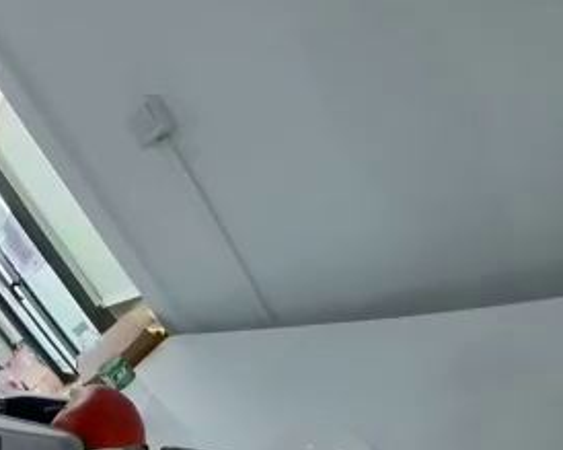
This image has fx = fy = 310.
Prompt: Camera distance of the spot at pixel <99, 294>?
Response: 1424 millimetres

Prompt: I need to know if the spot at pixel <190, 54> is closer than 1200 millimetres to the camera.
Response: yes

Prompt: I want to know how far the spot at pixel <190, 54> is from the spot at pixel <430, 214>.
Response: 480 millimetres

